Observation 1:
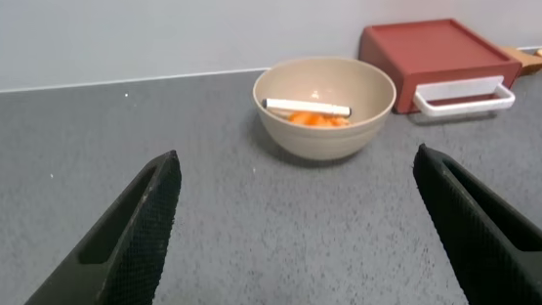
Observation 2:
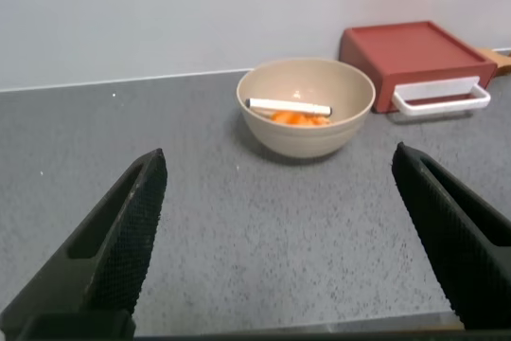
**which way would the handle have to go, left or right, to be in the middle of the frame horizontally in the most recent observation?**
left

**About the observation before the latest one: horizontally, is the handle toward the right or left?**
right

